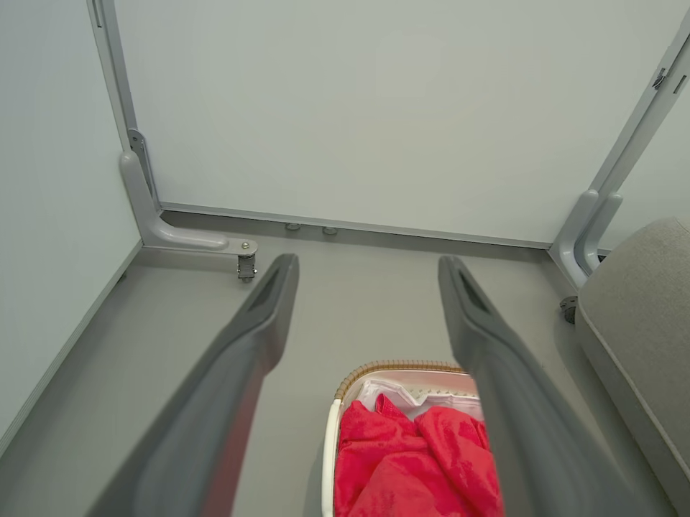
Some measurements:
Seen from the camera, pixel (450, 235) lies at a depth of 85.9 cm.
